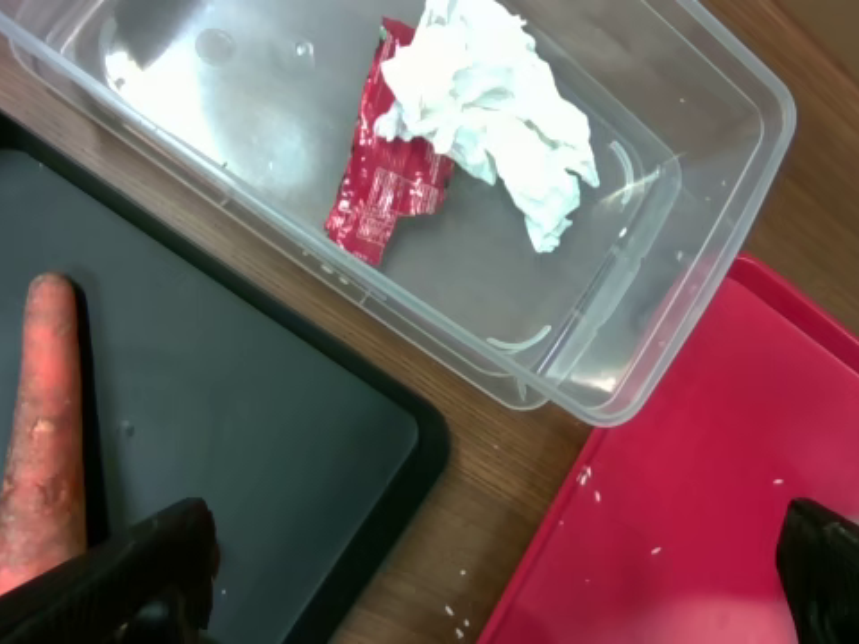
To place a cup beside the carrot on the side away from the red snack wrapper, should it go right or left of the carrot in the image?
Left.
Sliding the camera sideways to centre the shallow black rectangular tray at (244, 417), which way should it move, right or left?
Left.
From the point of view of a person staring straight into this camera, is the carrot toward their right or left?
Right.
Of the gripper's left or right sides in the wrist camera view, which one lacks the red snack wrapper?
Right.
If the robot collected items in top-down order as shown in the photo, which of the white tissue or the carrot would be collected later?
The carrot.
